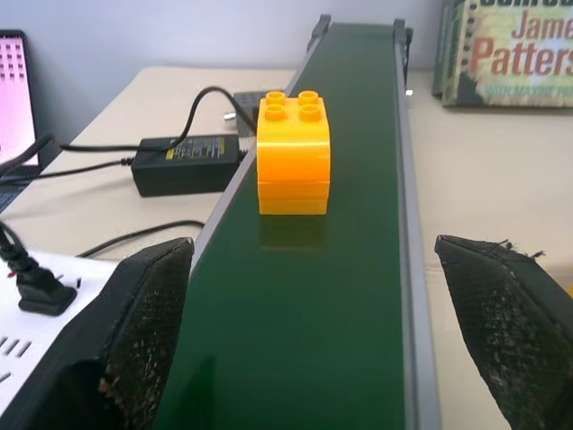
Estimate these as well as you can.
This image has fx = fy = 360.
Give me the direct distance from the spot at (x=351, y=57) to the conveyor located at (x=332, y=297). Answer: I get 0.301 meters.
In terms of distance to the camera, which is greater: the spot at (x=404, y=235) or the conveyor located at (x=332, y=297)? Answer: The spot at (x=404, y=235) is further away.
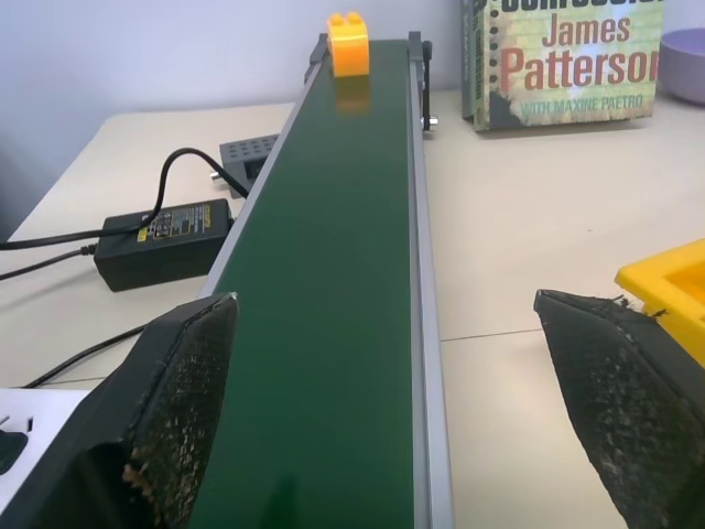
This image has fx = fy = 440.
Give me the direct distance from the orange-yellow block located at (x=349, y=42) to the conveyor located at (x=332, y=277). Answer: I get 0.277 meters.
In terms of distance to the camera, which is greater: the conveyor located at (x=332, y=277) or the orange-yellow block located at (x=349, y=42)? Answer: The orange-yellow block is further away.
